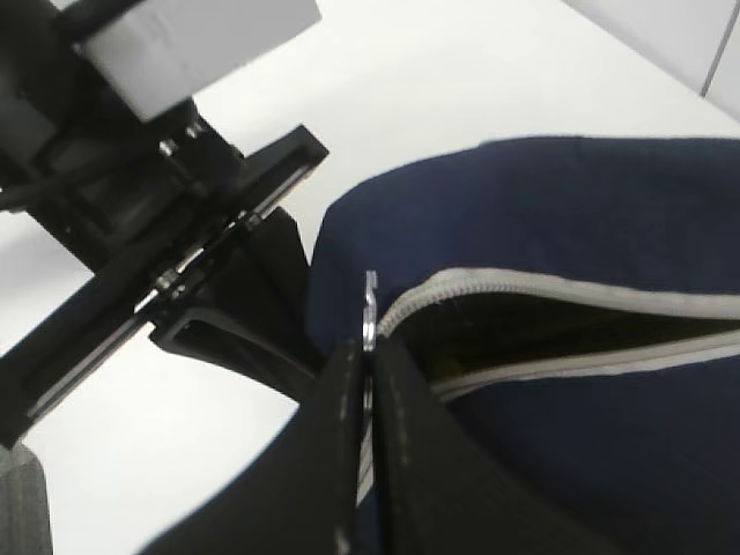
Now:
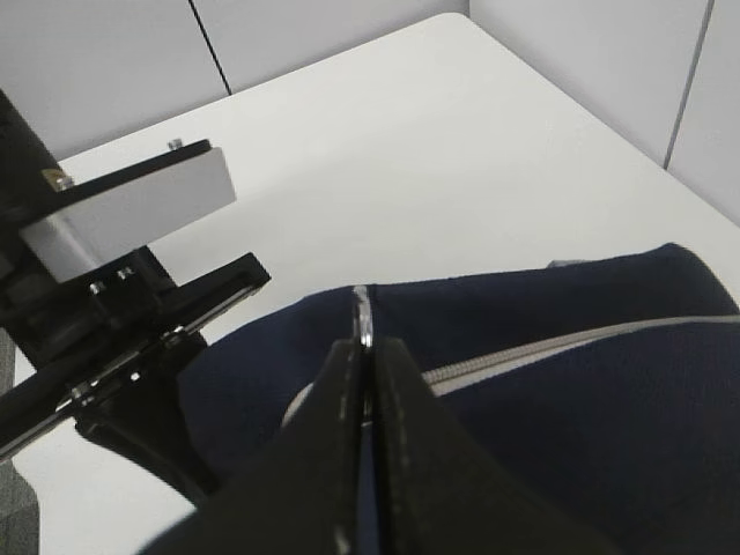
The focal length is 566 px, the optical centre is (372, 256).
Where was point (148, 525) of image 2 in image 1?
[186, 487]
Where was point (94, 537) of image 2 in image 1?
[125, 502]
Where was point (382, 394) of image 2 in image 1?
on the gripper
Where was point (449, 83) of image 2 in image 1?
[470, 18]
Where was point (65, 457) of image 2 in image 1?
[83, 418]
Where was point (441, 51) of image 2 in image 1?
out of view
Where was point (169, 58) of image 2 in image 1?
out of view
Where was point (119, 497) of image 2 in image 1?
[150, 459]
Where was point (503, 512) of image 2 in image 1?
on the gripper
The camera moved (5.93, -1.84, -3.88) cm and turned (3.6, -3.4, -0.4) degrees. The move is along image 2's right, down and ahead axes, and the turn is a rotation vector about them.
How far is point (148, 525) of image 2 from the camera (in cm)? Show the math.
Same point in image 1: (186, 487)
Lens distortion: small
With the camera's turn undone = (186, 487) rotated by (-3.6, 3.4, 0.4) degrees = (216, 524)
Parallax in x = 216 - 148 = 68 px
Pixels from centre = 216 - 372 = -156 px
Depth = (focal length · move right - pixels from centre · move ahead) / parallax = (566 · 5.93 - (-156) · (-3.88)) / 68 = (3356.38 - 605.28) / 68 = 2751.1 / 68 = 40.5 cm
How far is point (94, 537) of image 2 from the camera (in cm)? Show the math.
Same point in image 1: (125, 502)
Lens distortion: small
With the camera's turn undone = (125, 502) rotated by (-3.6, 3.4, 0.4) degrees = (156, 537)
Parallax in x = 156 - 94 = 62 px
Pixels from centre = 156 - 372 = -216 px
Depth = (focal length · move right - pixels from centre · move ahead) / parallax = (566 · 5.93 - (-216) · (-3.88)) / 62 = (3356.38 - 838.08) / 62 = 2518.3 / 62 = 40.6 cm
